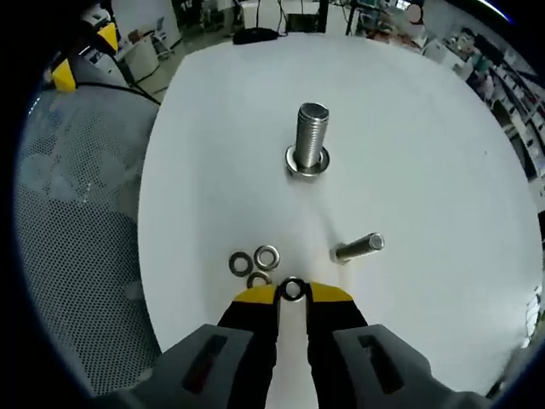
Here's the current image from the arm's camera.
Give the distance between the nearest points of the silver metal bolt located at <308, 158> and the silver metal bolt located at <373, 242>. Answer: 55 millimetres.
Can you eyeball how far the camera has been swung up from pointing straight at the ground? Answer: 21 degrees.
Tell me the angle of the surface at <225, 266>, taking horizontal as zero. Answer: 0 degrees.
